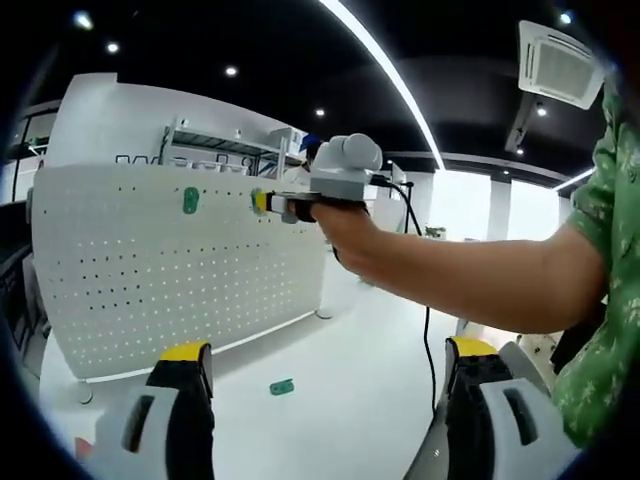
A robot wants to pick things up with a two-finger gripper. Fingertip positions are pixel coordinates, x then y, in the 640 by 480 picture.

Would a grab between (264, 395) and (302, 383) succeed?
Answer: Yes

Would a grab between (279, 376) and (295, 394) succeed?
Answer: Yes

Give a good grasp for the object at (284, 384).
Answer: [[264, 392], [299, 383]]

